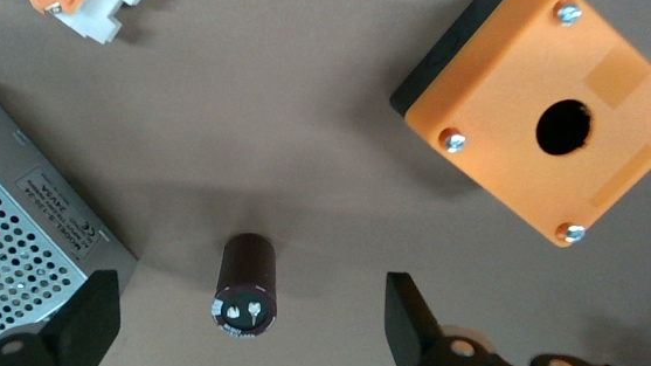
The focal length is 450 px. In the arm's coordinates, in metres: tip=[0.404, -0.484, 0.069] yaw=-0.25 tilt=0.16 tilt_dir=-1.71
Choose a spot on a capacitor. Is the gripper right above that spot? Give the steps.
Capacitor: at (244, 305)
Spot straight below the gripper: (258, 206)
Gap right in the picture ≈ -0.005 m
Gap up in the picture ≈ -0.028 m
Picture right, in the arm's axes = (cos(yaw), sin(yaw)) = (cos(-0.25), sin(-0.25)) = (0.969, -0.247)
Picture up, in the arm's axes = (-sin(yaw), cos(yaw)) = (0.247, 0.969)
Move = gap right * picture right + gap up * picture up = -0.005 * (0.969, -0.247) + (-0.028) * (0.247, 0.969) = (-0.012, -0.026) m
New position = tip + move = (0.404, -0.484) + (-0.012, -0.026) = (0.392, -0.510) m
Length of the move = sqrt((-0.012)^2 + (-0.026)^2) = 0.029 m
Lined up (within 0.02 m)? 0.029 >= 0.02, so no
